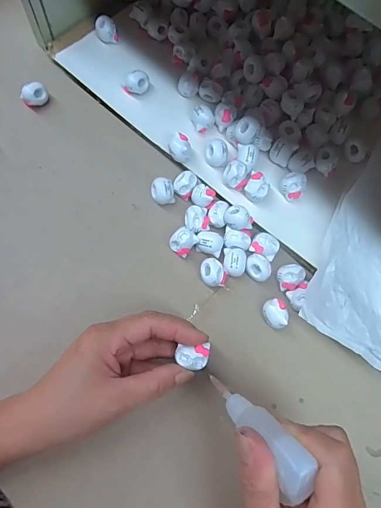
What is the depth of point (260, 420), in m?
0.211
